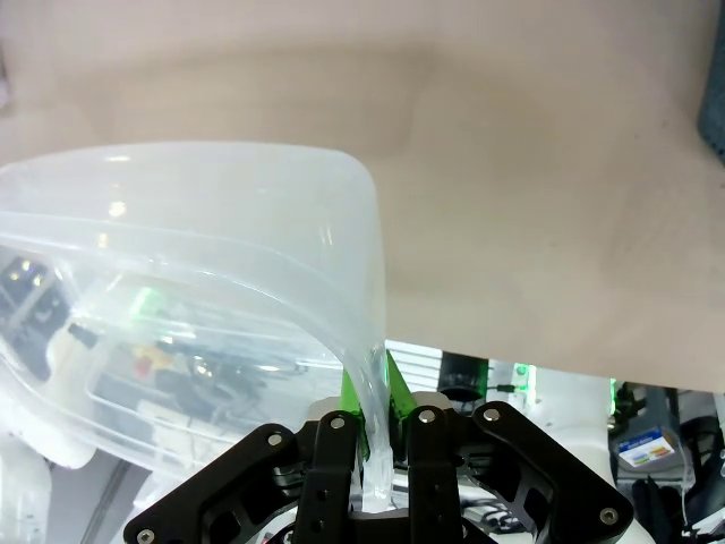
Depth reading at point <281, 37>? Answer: 10.0 inches
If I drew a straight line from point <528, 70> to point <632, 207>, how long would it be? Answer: 5.4 inches
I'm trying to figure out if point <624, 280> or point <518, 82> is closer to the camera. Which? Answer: point <518, 82>
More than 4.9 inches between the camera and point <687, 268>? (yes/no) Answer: yes
